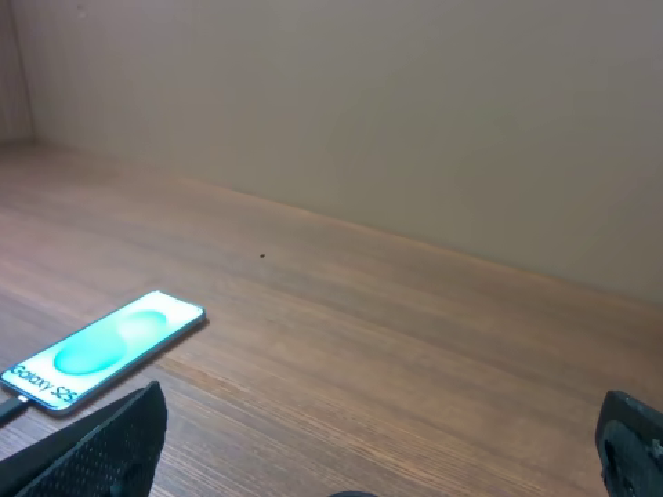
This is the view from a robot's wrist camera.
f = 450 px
1. If the gripper moves 34 centimetres in the direction it points, is it still short of the phone near [69, 370], or not?
no
2. Do we move right or left to line up with the phone near [69, 370]?
Relative to the end effector, the phone near [69, 370] falls on the left.
